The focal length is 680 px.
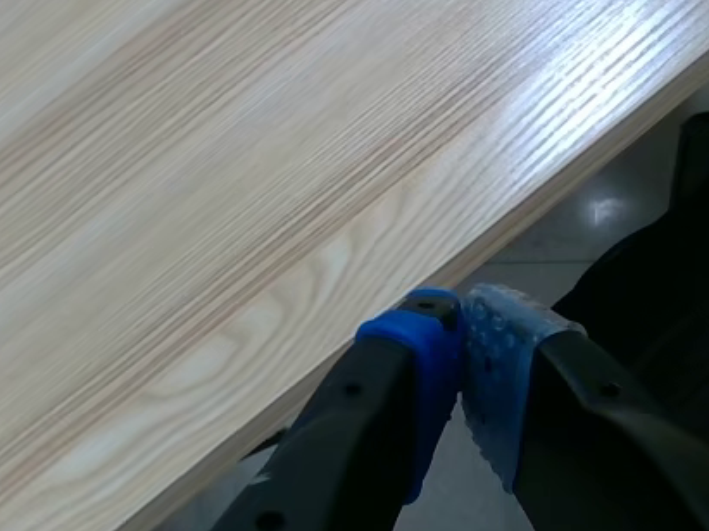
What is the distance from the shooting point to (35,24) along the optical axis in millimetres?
367

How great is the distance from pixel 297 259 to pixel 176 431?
70 mm

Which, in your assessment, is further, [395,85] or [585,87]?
[395,85]

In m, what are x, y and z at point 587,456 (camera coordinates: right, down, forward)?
(0.029, 0.024, 0.081)

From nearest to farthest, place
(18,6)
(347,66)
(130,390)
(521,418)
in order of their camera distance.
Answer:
(521,418)
(130,390)
(347,66)
(18,6)

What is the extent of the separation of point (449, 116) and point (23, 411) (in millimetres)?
188

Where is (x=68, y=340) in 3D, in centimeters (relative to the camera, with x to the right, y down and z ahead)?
(-10.7, 2.8, 26.2)

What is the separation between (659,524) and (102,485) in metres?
0.203

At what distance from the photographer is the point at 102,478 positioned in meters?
0.230

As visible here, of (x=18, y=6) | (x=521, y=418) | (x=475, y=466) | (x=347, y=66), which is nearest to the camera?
(x=521, y=418)

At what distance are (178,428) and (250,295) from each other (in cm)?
5.0

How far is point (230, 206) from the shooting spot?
10.22 inches

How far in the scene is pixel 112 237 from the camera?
0.277 m

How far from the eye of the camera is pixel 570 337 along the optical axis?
0.310 feet

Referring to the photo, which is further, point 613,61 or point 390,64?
point 390,64

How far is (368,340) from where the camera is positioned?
10.1cm

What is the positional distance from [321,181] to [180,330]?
0.073 metres

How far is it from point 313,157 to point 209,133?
52 millimetres

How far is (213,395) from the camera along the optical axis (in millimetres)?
227

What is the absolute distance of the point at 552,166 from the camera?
215 mm

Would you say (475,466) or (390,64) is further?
(475,466)

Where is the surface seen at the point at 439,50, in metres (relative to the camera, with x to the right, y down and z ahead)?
(0.032, -0.080, 0.253)

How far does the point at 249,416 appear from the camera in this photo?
0.219m
